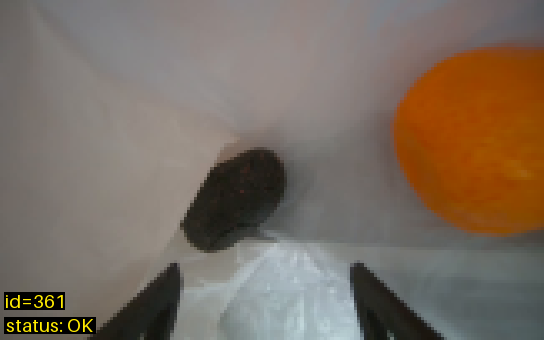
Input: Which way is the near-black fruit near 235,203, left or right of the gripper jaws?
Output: left
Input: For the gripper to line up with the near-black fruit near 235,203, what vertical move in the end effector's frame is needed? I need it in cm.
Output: up 1.7 cm
